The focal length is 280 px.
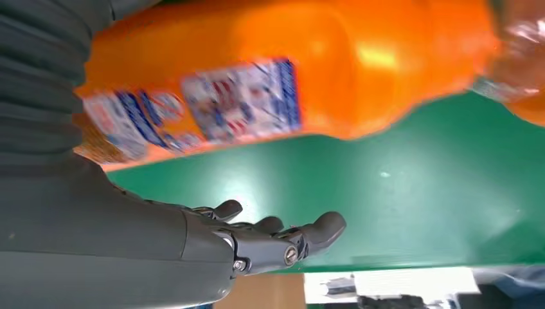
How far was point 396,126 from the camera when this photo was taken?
250 mm

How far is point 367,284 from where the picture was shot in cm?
63.2

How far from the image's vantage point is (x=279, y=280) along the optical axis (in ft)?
2.07

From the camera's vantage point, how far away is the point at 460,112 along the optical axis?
23.4 centimetres

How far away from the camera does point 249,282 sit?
631 millimetres
